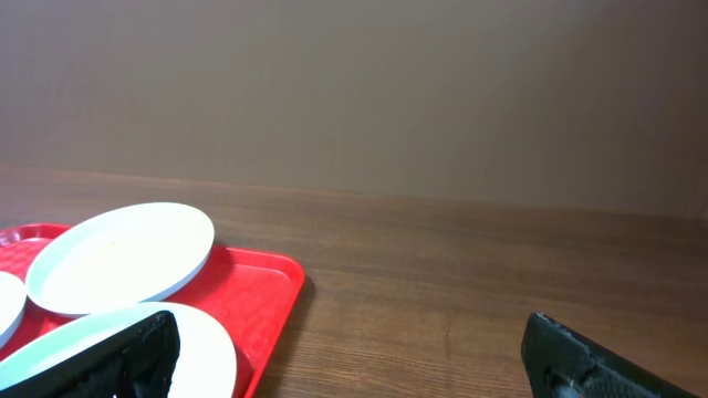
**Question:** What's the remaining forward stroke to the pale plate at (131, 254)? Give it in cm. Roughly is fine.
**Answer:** about 28 centimetres

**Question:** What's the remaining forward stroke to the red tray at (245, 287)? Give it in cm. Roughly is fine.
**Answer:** about 24 centimetres

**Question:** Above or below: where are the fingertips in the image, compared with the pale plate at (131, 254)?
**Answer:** below

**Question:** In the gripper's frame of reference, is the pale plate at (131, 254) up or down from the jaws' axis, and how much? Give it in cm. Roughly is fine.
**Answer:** down: 17 centimetres

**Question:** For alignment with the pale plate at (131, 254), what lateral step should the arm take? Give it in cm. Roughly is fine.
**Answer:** left: 26 centimetres

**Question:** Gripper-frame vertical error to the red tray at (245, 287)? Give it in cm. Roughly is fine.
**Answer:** down: 18 centimetres

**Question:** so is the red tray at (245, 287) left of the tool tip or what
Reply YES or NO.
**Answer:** YES

